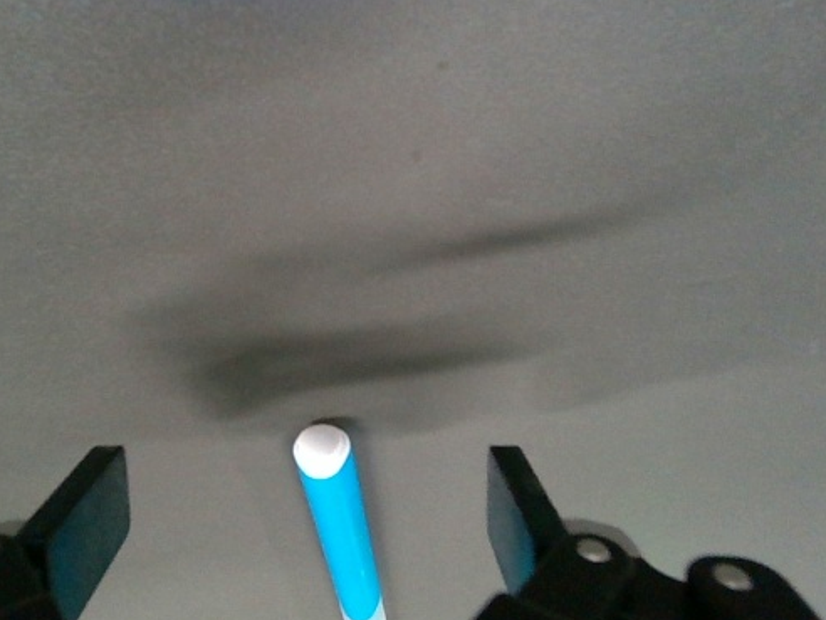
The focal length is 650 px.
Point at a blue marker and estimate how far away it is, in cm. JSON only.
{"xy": [323, 454], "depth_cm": 16.6}
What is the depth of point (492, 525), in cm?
14.5
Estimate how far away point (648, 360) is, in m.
0.165
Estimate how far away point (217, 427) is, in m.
0.175
